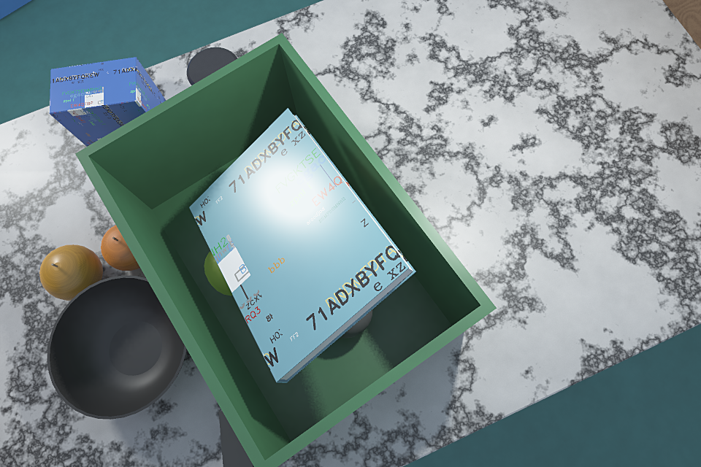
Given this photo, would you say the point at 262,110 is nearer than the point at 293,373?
No

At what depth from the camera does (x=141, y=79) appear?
605 mm

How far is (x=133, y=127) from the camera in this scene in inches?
21.78

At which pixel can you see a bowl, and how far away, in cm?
[114,349], 64.8 cm

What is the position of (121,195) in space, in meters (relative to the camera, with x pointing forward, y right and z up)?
(0.578, -0.257, 0.043)

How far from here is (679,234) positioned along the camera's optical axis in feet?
2.202

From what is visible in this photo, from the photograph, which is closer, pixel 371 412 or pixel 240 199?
pixel 240 199

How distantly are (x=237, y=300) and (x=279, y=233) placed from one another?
81mm

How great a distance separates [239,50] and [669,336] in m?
0.706

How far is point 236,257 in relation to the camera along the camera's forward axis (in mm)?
544

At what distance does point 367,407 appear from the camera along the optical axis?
2.037 feet

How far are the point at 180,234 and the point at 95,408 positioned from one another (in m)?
0.233

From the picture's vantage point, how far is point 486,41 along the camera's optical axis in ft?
2.523

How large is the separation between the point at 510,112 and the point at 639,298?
11.82 inches

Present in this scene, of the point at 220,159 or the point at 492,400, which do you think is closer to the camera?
the point at 492,400

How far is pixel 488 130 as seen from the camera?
2.380ft

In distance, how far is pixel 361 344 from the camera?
640 millimetres

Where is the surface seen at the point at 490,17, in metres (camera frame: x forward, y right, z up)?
(0.782, 0.212, 0.329)
